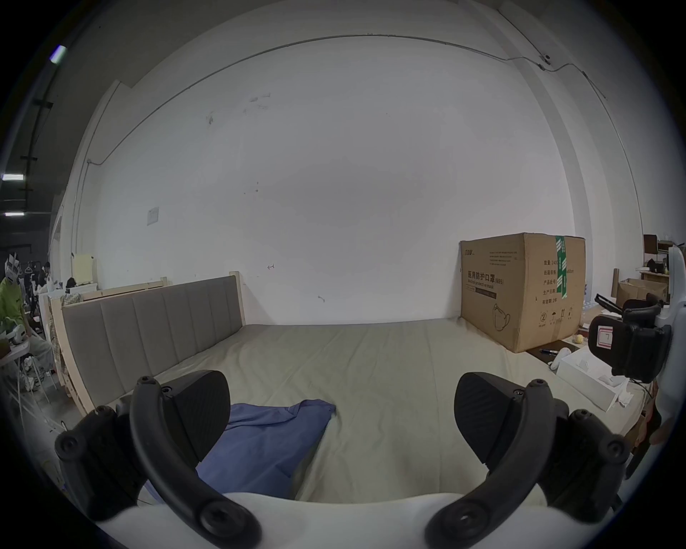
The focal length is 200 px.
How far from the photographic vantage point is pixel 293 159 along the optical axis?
4.070 ft

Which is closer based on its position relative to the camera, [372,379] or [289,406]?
[289,406]

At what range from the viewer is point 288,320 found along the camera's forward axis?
1.339m

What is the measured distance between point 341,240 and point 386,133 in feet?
2.700

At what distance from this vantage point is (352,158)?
120.5cm

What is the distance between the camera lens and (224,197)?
1.309 metres

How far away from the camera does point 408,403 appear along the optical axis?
1.573 ft

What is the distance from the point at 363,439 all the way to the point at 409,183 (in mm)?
1327

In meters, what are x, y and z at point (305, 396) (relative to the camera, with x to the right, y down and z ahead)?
(-0.117, 0.373, 0.548)

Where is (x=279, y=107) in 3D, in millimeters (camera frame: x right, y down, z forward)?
(-508, -1336, 1206)

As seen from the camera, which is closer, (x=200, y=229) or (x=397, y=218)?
(x=397, y=218)

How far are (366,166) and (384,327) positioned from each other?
3.362 ft

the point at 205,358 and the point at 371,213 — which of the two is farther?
the point at 371,213

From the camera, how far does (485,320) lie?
88.9 cm

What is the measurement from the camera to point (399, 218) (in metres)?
1.216

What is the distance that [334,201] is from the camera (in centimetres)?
124.4

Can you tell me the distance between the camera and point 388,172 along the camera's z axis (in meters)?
1.193

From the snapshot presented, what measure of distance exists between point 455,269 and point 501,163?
93.0cm

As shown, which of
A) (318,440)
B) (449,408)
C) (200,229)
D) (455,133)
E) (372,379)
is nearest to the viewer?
(318,440)

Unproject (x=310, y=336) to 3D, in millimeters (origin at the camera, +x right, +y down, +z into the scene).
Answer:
(-179, 337, 1071)

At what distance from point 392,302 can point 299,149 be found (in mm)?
1217

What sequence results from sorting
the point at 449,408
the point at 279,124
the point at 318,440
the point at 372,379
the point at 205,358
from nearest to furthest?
1. the point at 318,440
2. the point at 449,408
3. the point at 372,379
4. the point at 205,358
5. the point at 279,124

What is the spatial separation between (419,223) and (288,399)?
1173 millimetres
